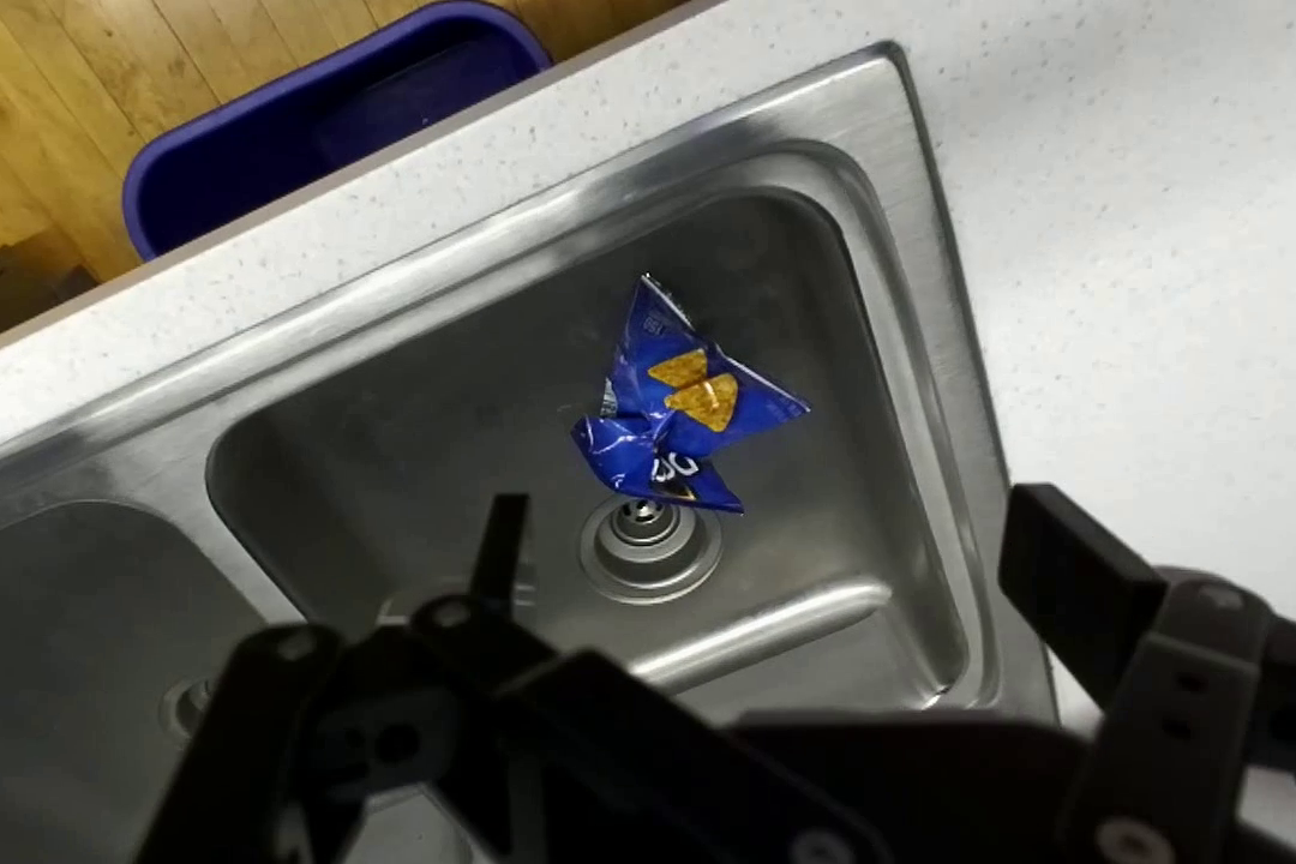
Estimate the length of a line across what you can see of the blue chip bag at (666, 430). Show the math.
Actual size ≈ 11.2 cm
Edge pixels: (626, 493), (720, 350)
Size in the image = sqrt((720 - 626)^2 + (493 - 350)^2) = 171 px
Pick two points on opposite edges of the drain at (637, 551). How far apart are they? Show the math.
Actual size ≈ 11.1 cm
Edge pixels: (580, 545), (717, 560)
Size in the image = sqrt((717 - 580)^2 + (560 - 545)^2) = 138 px
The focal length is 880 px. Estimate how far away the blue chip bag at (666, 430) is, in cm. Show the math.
Depth = focal length * actual size / size in the image = 880 * 11.2 / 171 = 57.6 cm
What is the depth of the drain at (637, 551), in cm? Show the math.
Depth = focal length * actual size / size in the image = 880 * 11.1 / 138 = 70.8 cm
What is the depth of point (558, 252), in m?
0.41
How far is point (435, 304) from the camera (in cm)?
42.1
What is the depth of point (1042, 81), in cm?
39.7
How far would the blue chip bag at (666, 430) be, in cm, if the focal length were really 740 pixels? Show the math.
Depth = focal length * actual size / size in the image = 740 * 11.2 / 171 = 48.5 cm
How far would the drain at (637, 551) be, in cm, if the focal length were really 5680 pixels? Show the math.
Depth = focal length * actual size / size in the image = 5680 * 11.1 / 138 = 456.9 cm
